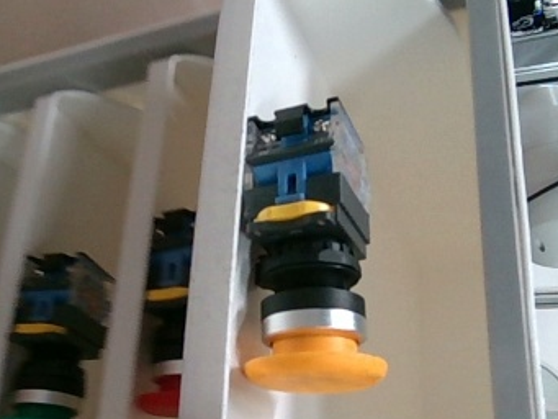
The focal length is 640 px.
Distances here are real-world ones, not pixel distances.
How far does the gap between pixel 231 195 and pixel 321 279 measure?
3.4 cm

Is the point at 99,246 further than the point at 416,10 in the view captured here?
Yes

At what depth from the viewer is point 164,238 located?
0.241 metres

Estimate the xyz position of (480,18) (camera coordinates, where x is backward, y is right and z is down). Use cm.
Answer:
(-22.6, 6.8, -6.4)

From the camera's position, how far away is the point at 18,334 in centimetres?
24.8

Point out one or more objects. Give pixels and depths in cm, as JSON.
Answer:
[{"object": "green-capped button", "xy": [49, 359], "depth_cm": 24.9}]

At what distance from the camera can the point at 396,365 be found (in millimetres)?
234

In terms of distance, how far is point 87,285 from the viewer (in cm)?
26.3

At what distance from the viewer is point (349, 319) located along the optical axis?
0.169 m

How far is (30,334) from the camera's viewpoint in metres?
0.247

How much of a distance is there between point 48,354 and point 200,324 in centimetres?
13.1

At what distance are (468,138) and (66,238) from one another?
0.176 meters

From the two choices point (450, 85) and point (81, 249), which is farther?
point (81, 249)

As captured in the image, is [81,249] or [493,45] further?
[81,249]

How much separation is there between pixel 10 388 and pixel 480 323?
186 millimetres

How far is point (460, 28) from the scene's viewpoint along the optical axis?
240 mm

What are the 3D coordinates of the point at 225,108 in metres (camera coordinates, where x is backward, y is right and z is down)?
(-0.174, -0.015, -0.027)

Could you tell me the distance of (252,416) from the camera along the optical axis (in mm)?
186
